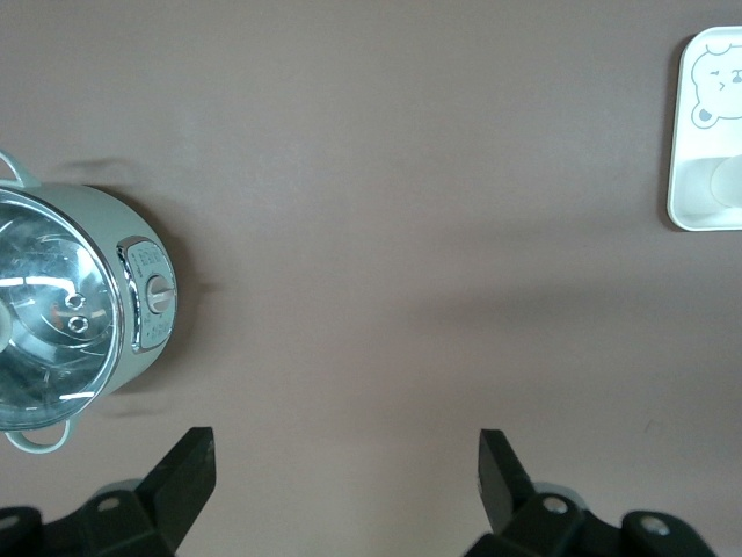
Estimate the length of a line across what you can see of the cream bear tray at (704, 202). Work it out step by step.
True span ≈ 21.9 cm
Edges: (704, 30), (704, 230)
Span in pixels = 230 - 30 = 200 px
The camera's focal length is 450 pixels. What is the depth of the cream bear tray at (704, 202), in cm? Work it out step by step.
Depth = focal length · true span / span in pixels = 450 · 21.9 / 200 = 49.3 cm
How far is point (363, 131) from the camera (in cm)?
52.1
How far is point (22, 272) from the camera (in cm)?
48.9
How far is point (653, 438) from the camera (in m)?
0.586
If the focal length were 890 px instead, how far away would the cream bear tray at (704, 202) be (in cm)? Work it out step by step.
Depth = focal length · true span / span in pixels = 890 · 21.9 / 200 = 97.5 cm
